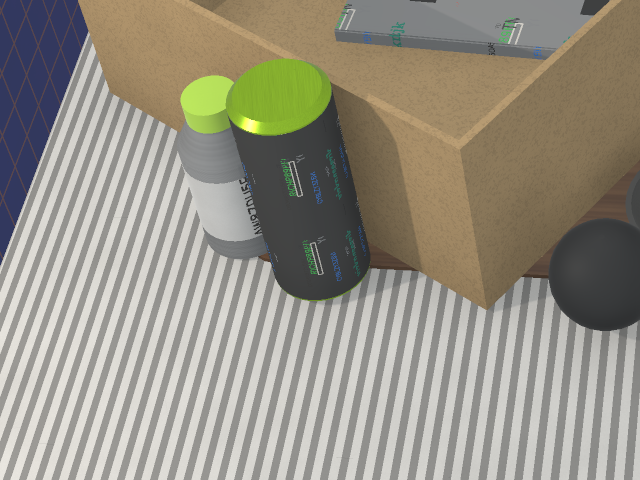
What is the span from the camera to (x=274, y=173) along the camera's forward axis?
930 millimetres

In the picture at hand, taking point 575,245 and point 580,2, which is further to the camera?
point 580,2

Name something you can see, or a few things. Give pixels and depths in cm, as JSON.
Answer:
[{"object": "ball", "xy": [598, 274], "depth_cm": 91.9}]

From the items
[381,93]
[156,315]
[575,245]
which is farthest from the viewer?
[381,93]

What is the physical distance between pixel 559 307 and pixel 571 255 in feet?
0.11

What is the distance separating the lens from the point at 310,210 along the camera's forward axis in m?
0.95

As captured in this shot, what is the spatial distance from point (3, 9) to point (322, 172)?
2.651 ft

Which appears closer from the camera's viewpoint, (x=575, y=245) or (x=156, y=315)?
(x=575, y=245)

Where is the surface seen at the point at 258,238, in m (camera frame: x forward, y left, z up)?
(1.026, 0.034, 0.001)

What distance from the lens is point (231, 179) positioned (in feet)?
3.25

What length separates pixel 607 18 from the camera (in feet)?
3.09

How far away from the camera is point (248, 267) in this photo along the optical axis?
3.395 feet

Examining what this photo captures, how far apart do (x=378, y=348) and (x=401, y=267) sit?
2.13 inches

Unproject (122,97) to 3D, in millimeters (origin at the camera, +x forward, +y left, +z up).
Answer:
(1139, 120, 86)

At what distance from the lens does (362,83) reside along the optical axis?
1110 millimetres

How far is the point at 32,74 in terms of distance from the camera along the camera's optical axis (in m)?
1.74

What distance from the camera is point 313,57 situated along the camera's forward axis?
3.715ft

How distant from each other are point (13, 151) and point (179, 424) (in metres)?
0.78
